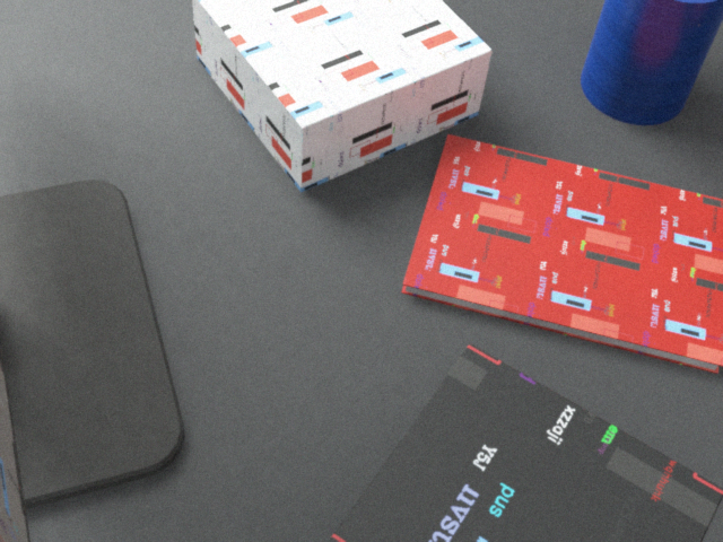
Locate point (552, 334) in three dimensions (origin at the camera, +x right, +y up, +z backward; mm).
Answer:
(121, -40, -631)

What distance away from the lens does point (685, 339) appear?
62.4 cm

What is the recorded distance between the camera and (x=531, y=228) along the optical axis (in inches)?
26.33

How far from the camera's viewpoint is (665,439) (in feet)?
1.94

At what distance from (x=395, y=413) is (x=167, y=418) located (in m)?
0.13

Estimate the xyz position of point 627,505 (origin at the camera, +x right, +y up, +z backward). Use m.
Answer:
(0.132, -0.116, -0.498)

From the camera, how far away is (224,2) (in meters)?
0.70

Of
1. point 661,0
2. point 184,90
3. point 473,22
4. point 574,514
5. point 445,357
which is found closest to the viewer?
point 574,514

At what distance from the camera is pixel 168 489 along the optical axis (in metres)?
0.55

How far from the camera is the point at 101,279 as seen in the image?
2.039 ft

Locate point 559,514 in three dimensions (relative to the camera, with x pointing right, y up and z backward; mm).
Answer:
(97, -120, -492)

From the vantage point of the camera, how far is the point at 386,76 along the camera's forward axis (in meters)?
0.67

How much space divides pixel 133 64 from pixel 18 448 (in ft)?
1.06

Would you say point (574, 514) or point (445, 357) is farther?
point (445, 357)

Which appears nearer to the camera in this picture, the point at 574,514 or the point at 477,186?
the point at 574,514

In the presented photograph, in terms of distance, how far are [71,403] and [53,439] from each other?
0.078ft

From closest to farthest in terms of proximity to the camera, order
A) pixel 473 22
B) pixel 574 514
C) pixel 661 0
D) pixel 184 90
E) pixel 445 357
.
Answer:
pixel 574 514, pixel 445 357, pixel 661 0, pixel 184 90, pixel 473 22

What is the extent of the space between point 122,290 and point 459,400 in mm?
225

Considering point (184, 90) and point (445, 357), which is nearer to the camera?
point (445, 357)

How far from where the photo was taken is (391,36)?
27.26 inches

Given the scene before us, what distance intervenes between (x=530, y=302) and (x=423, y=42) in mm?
197

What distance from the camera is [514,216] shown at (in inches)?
26.54

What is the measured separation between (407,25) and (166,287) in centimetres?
24.8
